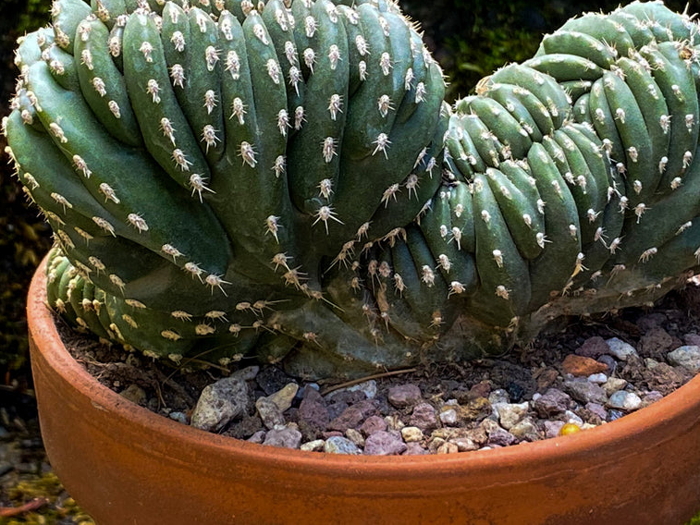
In camera coordinates, the pebble located at 222,403 has a depth of 0.35 meters.
